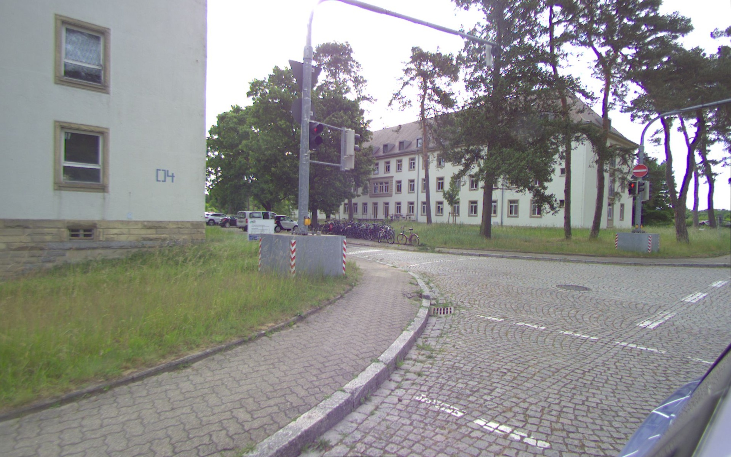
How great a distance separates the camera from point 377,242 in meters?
22.3

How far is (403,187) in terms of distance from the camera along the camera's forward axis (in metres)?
62.5

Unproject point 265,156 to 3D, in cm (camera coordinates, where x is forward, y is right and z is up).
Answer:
(2759, -692, 477)

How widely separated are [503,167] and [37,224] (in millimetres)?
17762

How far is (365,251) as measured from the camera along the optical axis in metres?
16.9

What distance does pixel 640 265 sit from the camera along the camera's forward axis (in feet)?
45.2

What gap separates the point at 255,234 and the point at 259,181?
32.9 meters

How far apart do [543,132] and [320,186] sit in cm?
1966

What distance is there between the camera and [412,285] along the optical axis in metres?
8.44

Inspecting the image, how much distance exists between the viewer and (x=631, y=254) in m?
17.0

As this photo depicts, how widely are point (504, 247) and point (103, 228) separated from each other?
17.0m

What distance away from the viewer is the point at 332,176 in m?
32.8

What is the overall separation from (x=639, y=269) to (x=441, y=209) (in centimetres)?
4477

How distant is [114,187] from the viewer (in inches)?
547

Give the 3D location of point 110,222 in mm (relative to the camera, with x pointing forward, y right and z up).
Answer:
(13810, -9140, 51)

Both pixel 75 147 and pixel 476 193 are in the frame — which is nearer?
pixel 75 147

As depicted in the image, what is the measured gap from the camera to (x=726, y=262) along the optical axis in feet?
51.5

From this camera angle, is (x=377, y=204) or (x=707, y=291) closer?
(x=707, y=291)

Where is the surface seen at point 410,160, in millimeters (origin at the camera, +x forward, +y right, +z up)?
(61483, 8204, 9962)

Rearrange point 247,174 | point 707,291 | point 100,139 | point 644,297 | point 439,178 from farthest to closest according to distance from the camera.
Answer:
point 439,178
point 247,174
point 100,139
point 707,291
point 644,297

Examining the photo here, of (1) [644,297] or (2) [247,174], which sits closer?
(1) [644,297]

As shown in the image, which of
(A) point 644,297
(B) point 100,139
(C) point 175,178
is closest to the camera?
(A) point 644,297

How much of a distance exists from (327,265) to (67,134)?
14.0 meters
